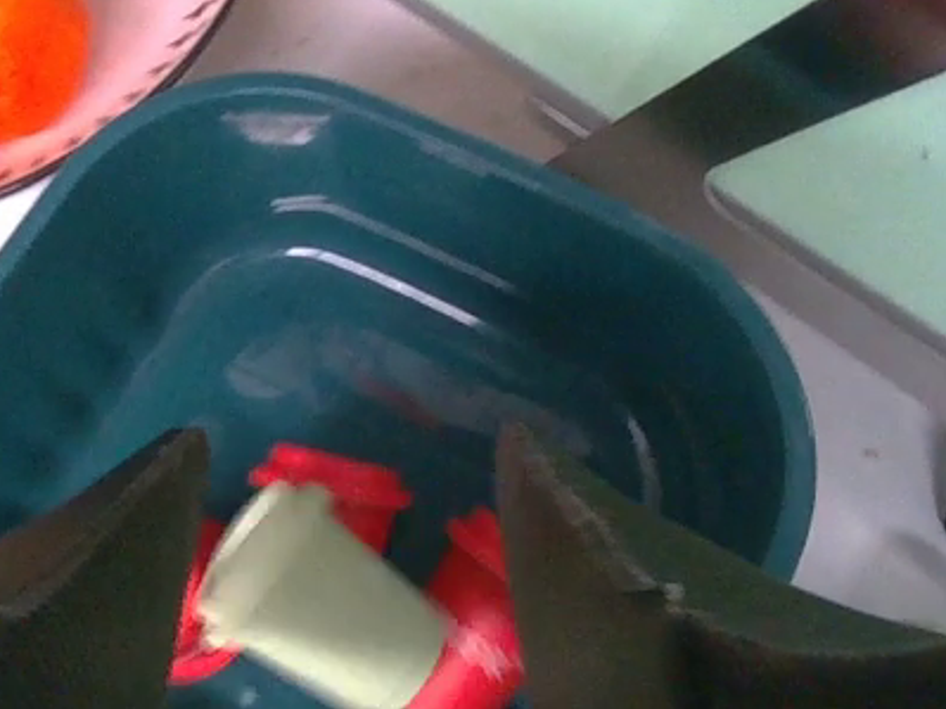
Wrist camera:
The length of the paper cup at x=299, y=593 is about 48 mm.
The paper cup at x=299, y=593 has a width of 29 mm.
